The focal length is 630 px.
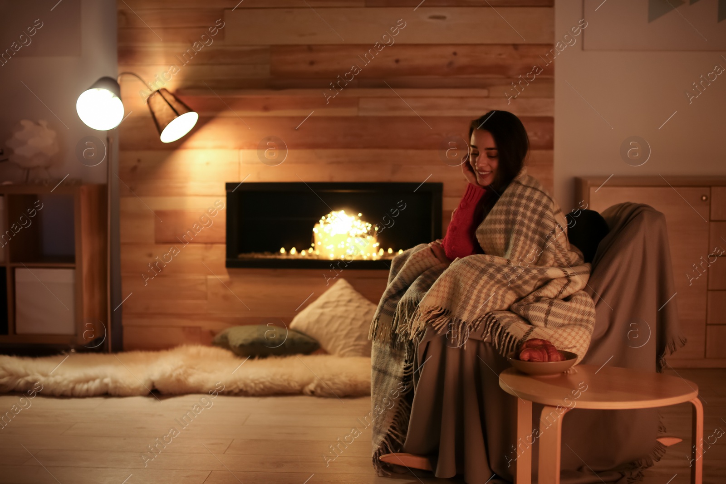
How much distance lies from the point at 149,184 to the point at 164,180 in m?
0.09

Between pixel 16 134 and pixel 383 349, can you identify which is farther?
pixel 16 134

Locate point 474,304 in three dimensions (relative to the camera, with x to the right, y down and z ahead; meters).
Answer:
(0.36, 0.20, 2.00)

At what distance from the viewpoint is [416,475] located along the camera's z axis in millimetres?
2072

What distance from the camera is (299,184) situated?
3.55 m

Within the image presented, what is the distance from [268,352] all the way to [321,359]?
12.2 inches

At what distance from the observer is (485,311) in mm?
2014

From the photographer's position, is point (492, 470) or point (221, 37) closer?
point (492, 470)

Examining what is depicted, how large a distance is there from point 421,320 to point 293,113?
187cm

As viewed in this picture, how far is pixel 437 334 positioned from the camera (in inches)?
80.0

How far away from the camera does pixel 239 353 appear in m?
3.35

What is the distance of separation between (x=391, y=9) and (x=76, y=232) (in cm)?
213

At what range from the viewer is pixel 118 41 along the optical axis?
360 centimetres

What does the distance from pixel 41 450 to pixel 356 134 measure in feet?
7.12

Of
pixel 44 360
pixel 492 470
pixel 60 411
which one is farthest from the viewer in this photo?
pixel 44 360

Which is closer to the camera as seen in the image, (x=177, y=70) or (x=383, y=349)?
(x=383, y=349)

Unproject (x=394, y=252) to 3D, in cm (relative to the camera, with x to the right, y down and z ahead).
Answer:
(18, 6, 365)

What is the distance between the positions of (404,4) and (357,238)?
52.5 inches

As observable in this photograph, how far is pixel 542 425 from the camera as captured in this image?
1.58 m

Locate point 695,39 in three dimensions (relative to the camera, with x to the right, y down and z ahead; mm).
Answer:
(1883, -1149, 3561)

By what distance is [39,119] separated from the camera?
379 cm

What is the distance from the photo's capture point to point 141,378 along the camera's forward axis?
297cm

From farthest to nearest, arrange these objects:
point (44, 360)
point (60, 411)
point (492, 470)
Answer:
point (44, 360) > point (60, 411) > point (492, 470)
